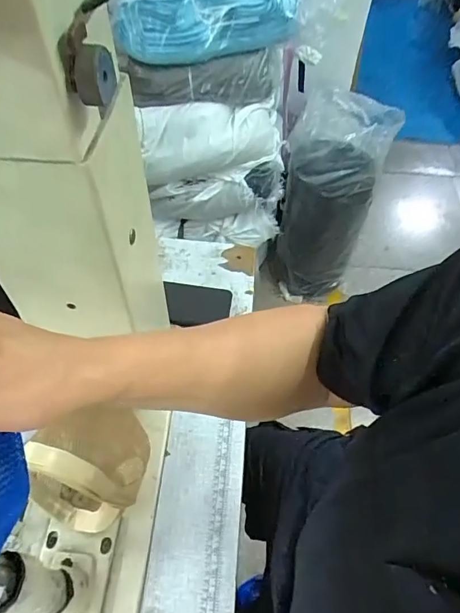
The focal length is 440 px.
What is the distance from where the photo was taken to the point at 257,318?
36.4cm

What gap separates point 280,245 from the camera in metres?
1.551

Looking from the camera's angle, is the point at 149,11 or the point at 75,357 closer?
the point at 75,357

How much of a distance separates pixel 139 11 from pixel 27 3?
2.990 feet

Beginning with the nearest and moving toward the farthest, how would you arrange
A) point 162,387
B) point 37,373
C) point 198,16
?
point 37,373 < point 162,387 < point 198,16

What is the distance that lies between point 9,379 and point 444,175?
91.42 inches

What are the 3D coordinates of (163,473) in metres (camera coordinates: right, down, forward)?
(-0.096, 0.241, 0.630)

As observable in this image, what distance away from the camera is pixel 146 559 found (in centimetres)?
57.1

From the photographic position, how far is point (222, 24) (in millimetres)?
1001

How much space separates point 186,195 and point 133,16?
48.4 cm

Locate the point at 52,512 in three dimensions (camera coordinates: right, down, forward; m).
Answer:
(-0.236, 0.274, 0.578)

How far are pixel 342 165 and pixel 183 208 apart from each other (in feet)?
1.640

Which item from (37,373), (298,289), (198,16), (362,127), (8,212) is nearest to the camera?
(37,373)

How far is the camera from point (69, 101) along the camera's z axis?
0.305 m

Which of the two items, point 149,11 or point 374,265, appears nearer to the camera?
point 149,11

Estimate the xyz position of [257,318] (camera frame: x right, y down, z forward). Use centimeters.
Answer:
(2.2, 1.0, 36.3)

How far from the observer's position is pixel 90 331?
521 millimetres

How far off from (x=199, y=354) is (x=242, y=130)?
1.027 m

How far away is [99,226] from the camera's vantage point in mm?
395

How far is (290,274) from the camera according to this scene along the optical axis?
64.26 inches

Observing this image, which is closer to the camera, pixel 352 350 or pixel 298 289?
pixel 352 350

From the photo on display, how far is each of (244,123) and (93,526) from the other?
1.020 meters

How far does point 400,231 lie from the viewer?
6.212 ft
